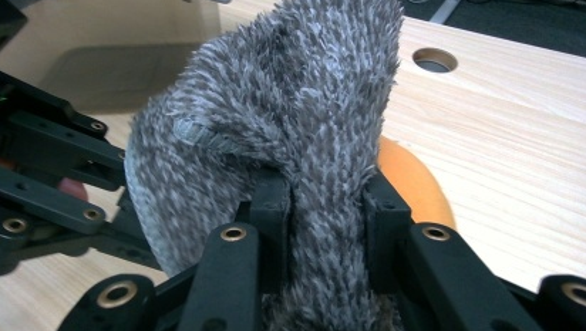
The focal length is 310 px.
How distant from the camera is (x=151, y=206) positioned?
0.306 ft

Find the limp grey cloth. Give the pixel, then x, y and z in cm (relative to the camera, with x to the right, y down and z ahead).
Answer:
[302, 101], at (0.3, -1.8, 8.8)

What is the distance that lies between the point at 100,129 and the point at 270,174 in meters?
0.110

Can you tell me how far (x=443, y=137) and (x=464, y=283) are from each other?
254 mm

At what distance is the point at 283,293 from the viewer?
3.24 inches

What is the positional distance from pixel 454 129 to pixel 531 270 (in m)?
0.131

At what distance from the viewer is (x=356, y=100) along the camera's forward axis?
87mm

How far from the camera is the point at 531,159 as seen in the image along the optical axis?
0.267m

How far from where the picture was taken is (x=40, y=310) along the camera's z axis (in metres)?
0.192

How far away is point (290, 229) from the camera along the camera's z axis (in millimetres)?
84

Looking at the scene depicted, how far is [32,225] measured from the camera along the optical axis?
0.320 feet

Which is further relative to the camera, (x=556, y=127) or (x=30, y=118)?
(x=556, y=127)

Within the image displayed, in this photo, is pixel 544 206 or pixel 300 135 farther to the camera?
pixel 544 206

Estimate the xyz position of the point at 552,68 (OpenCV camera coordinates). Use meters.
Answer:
(0.289, -0.108, 0.345)

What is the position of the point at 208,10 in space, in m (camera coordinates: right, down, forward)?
(-0.080, -0.147, 0.290)

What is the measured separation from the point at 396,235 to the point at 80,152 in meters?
0.138

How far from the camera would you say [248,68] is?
93mm

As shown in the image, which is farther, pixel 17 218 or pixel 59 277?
pixel 59 277
